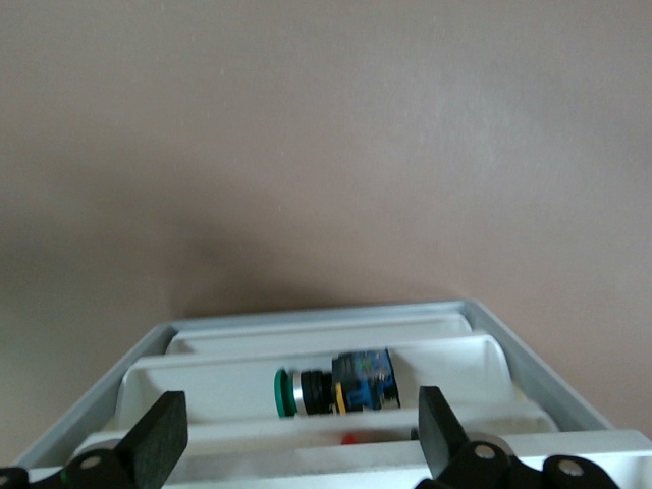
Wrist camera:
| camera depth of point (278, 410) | 9.7 inches |
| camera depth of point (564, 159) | 12.7 inches |
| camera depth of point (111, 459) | 4.1 inches |
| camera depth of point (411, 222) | 13.3 inches |
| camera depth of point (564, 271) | 13.6 inches |
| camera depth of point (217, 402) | 10.5 inches |
